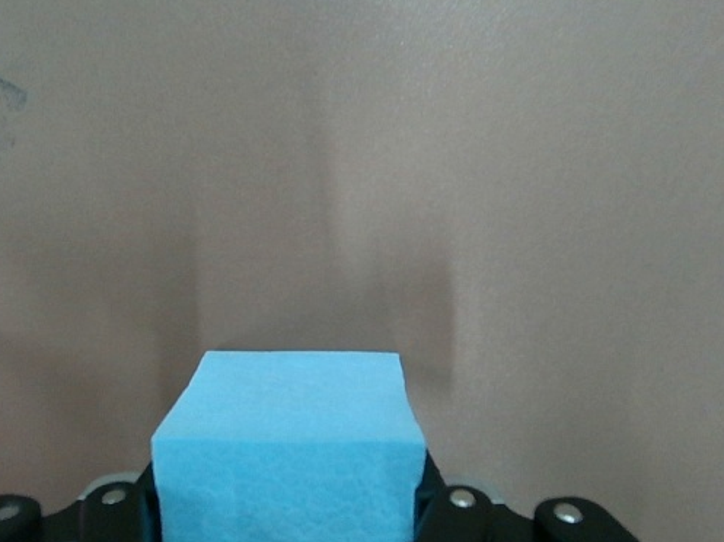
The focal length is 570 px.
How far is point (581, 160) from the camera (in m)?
0.167
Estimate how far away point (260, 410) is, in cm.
12.4
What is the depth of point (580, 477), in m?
0.177
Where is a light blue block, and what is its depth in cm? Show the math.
Pixel: (289, 456)
Edge pixels: (155, 473), (421, 473)
Apparent size = 421 - 155 = 266 px
Real size ≈ 5.2 cm
Distance = focal length × real size / apparent size = 570 × 5.2 / 266 = 11.1 cm
